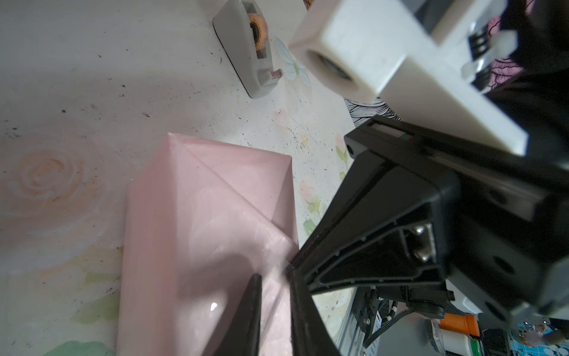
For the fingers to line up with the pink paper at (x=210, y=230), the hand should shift 3.0 centimeters left.
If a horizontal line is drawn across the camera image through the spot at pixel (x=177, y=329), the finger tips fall above it.
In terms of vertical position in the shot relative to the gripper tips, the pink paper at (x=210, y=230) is further up.
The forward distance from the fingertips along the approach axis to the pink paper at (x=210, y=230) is 1.0 centimeters.
